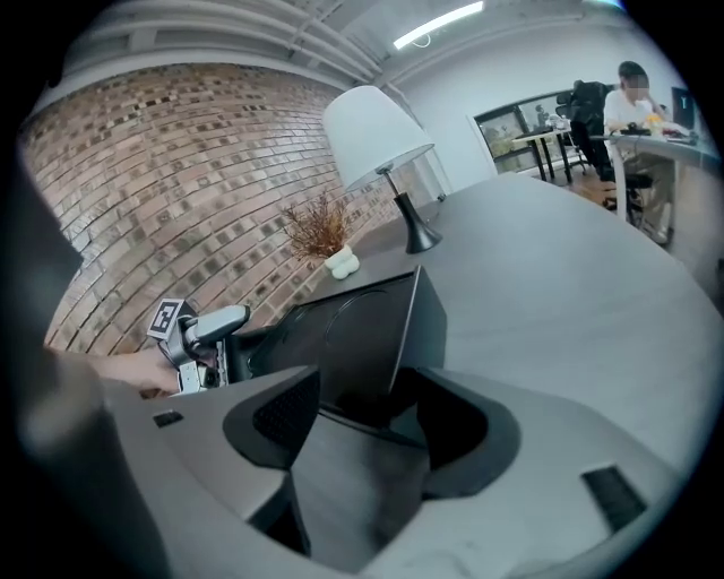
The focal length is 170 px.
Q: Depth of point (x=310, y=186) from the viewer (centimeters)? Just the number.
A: 85
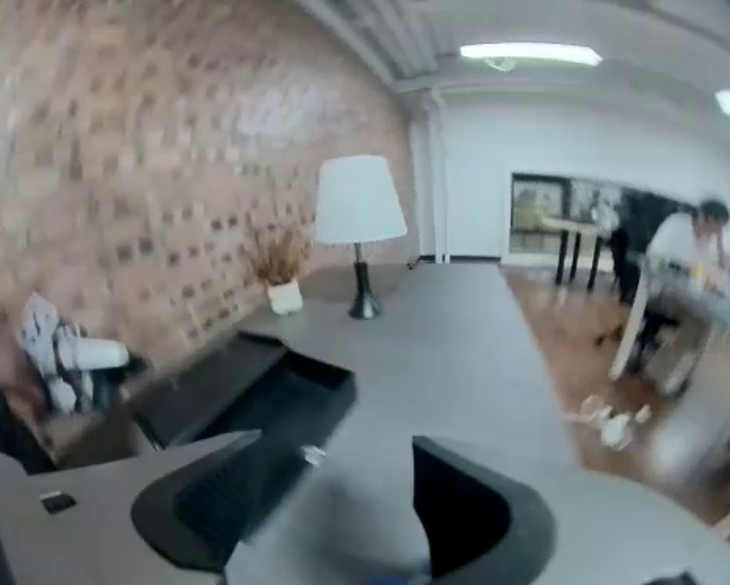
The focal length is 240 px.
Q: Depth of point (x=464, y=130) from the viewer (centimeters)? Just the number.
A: 283
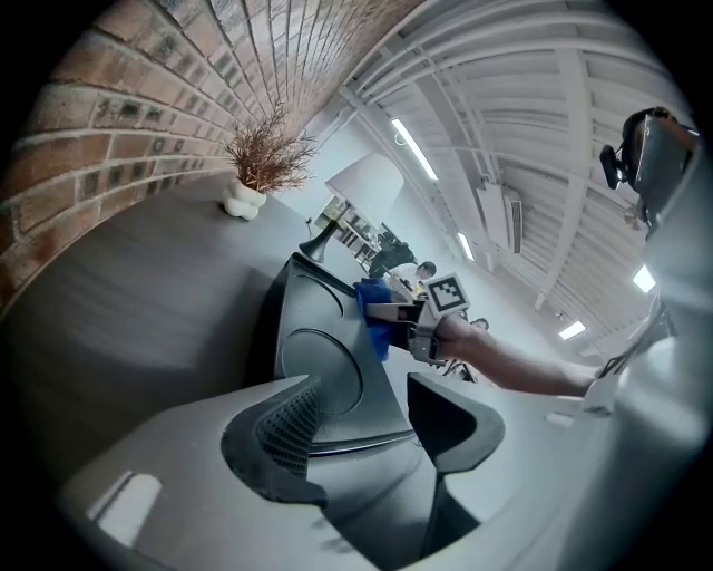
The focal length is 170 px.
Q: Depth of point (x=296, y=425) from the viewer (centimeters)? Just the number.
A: 7
